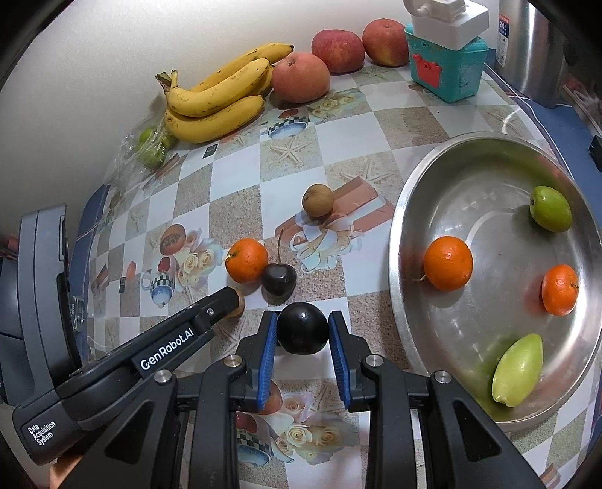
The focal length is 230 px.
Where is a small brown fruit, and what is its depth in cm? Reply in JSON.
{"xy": [318, 199], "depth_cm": 17.6}
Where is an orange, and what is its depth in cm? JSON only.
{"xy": [448, 257], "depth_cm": 12.5}
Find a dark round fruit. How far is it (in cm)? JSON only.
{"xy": [301, 326], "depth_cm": 11.3}
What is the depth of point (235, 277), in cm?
18.3
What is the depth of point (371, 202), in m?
0.184
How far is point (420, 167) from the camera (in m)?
0.144
